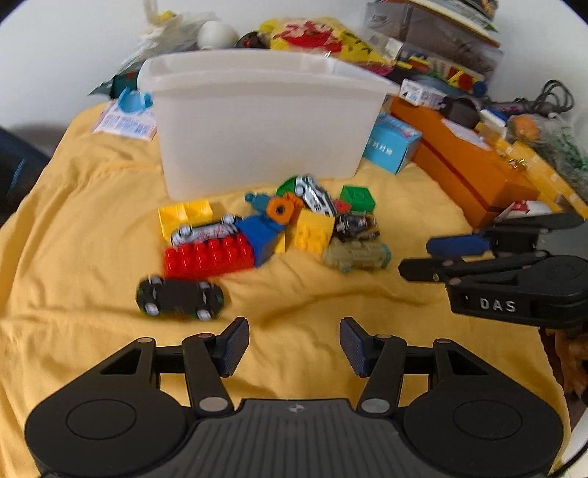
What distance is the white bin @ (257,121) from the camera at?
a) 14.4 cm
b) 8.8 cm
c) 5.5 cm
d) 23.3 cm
d
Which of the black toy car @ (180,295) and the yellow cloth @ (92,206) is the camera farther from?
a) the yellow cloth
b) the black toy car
a
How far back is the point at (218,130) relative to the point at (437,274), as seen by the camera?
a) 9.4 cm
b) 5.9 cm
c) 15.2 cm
b
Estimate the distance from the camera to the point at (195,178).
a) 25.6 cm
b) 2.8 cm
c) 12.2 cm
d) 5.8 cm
a
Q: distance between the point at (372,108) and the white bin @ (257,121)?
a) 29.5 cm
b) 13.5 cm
b
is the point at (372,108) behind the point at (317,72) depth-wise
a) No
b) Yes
a
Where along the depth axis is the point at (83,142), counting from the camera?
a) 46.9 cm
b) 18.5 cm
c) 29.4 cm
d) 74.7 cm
c
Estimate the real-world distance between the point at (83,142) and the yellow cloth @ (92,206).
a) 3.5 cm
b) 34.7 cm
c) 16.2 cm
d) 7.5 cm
c
